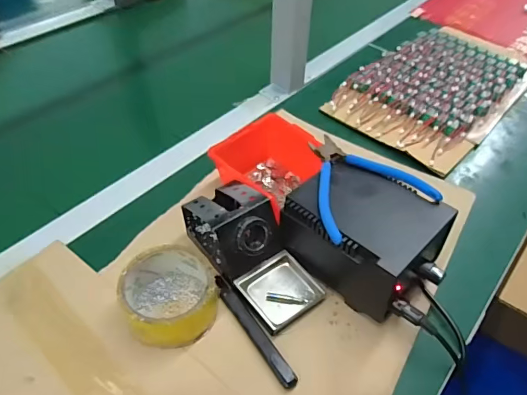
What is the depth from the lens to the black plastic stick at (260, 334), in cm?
39.9
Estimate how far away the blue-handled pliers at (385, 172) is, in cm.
42.4
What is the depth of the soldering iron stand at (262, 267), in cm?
42.5
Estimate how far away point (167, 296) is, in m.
0.37
